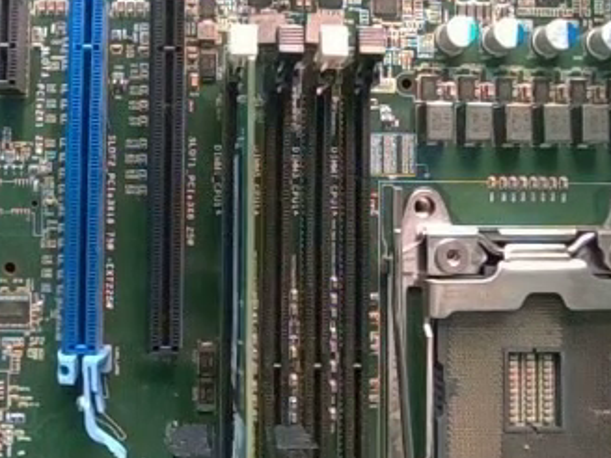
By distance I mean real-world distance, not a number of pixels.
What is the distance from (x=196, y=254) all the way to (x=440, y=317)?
6.4 centimetres

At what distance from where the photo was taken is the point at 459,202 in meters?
0.20

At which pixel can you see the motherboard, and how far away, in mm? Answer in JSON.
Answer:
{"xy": [0, 455], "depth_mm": 182}

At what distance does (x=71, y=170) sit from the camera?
175mm

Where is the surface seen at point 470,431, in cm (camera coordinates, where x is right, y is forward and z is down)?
(4.2, 20.0, 5.1)

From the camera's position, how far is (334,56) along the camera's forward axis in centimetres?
17.5

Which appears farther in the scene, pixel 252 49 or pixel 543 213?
pixel 543 213

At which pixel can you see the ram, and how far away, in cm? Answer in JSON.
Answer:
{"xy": [250, 254], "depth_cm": 18.8}

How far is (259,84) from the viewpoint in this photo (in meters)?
0.19

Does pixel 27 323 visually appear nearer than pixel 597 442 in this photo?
Yes

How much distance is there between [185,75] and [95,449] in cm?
9.8

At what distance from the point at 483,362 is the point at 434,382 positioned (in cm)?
1.4

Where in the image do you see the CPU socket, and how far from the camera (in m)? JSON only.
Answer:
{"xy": [544, 365], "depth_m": 0.204}

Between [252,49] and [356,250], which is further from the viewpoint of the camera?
[356,250]

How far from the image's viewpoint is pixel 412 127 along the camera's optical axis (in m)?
0.20

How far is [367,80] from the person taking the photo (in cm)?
18.4

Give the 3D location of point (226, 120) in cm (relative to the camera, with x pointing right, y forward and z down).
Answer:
(-2.1, 18.9, -2.8)

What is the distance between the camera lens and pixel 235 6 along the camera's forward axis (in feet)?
0.62

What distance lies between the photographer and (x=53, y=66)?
18.2 cm

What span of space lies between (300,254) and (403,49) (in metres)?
0.06
